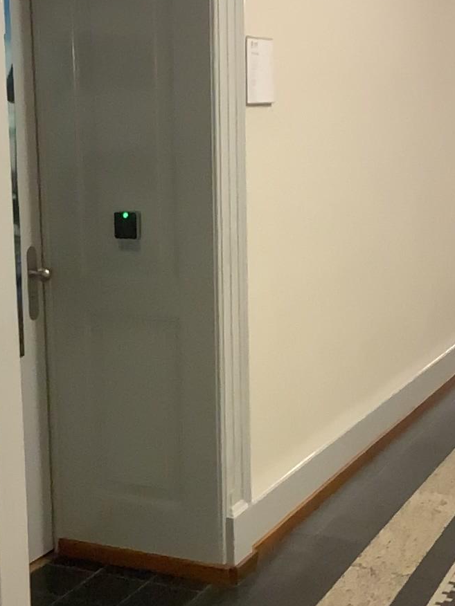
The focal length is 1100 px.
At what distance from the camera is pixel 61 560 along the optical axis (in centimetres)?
378

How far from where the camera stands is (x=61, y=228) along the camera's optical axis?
3656 mm

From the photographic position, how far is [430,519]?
4.08 meters

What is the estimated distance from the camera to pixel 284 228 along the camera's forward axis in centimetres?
394

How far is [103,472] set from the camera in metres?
3.73

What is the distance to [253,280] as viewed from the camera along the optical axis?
3765 mm

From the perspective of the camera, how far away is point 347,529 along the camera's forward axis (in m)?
4.00

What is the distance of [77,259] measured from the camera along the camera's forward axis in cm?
364

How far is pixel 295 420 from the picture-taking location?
4.17 meters

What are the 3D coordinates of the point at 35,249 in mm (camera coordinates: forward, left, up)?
(3740, 652, 182)
